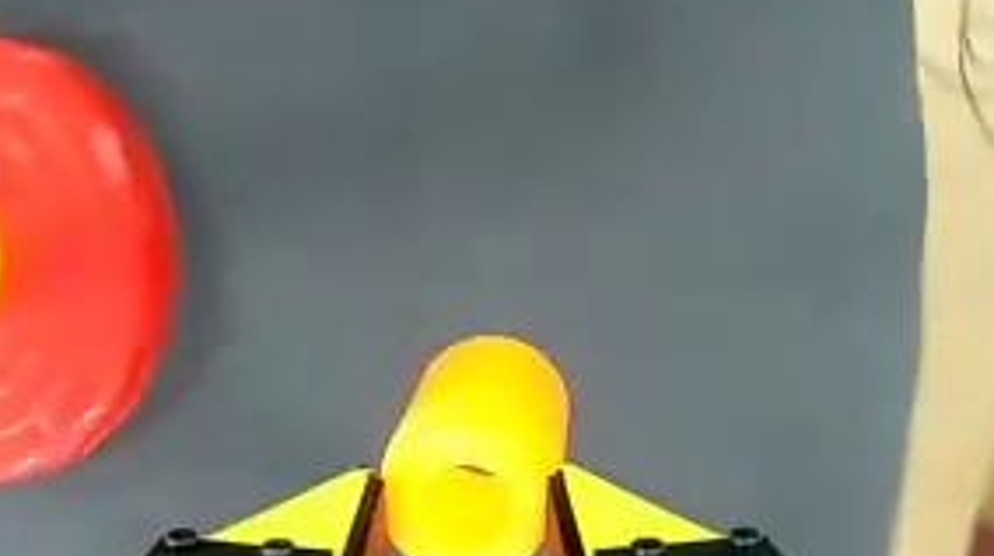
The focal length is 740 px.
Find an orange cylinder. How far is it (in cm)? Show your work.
Pixel: (474, 452)
Endpoints: (392, 435), (548, 477)
Apparent size = √((548 - 392)² + (477 - 435)²) = 162 px
Actual size ≈ 2.5 cm
Depth = focal length · actual size / apparent size = 740 · 2.5 / 162 = 11.4 cm
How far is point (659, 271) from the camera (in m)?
0.261
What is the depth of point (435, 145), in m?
0.256
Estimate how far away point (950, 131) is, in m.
1.038
